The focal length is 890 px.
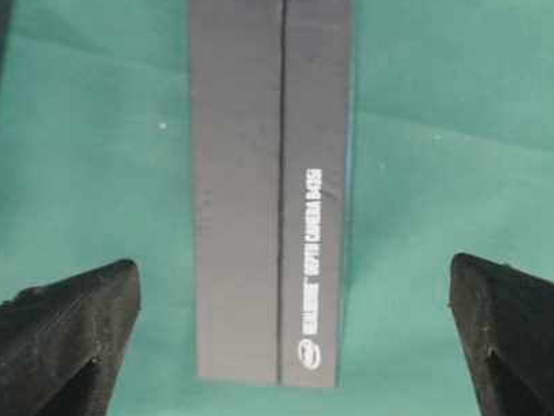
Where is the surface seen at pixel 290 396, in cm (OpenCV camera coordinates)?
(0.6, 9.0, 42.3)

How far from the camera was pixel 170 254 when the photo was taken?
0.408m

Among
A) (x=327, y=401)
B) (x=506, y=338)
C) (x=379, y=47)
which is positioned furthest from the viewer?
(x=327, y=401)

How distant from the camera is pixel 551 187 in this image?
1.239 ft

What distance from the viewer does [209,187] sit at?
0.301m

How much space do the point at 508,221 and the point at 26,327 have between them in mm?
300

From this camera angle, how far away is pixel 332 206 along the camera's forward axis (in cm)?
29.8

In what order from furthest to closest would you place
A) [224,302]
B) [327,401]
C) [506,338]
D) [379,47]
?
[327,401] > [379,47] > [224,302] > [506,338]

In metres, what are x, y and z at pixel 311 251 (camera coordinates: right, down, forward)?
(0.012, 0.015, 0.304)

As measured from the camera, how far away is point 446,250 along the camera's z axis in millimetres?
392

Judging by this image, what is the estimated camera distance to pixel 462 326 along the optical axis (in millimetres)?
158

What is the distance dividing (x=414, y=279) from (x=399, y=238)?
0.82 inches

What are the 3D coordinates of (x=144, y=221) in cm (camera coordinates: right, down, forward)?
(-6.0, 0.6, 40.4)

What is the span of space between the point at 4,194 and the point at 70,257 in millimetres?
41

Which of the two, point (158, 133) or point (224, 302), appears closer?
point (224, 302)

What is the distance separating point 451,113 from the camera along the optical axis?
0.373 metres

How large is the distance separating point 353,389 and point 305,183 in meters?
0.156

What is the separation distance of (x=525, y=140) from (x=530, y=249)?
1.92 inches

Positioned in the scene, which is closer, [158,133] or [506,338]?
[506,338]

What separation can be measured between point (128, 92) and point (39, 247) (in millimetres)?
87

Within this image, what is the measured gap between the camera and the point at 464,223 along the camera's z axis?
38.7 cm

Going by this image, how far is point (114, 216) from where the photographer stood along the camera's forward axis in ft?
1.328
